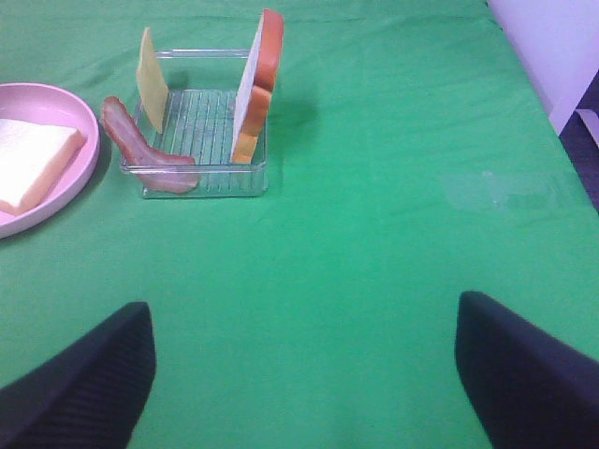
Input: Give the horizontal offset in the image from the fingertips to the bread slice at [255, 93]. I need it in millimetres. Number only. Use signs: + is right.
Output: -33
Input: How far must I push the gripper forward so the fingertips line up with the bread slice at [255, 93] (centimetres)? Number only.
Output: 32.7
